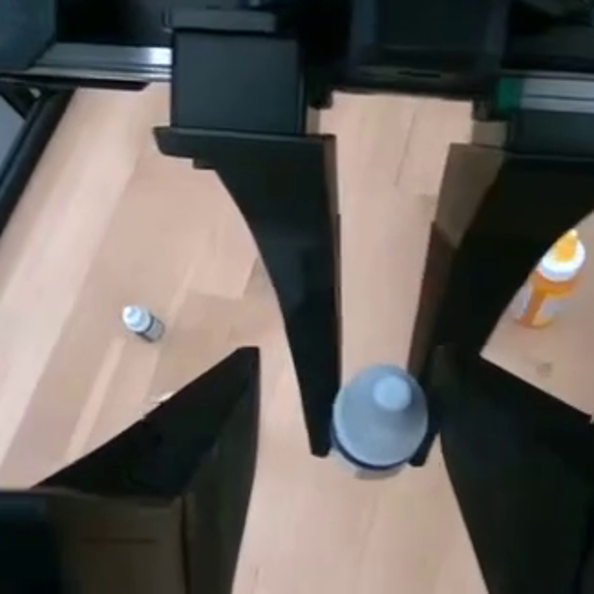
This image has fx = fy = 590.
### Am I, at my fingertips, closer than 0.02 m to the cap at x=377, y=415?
Yes.

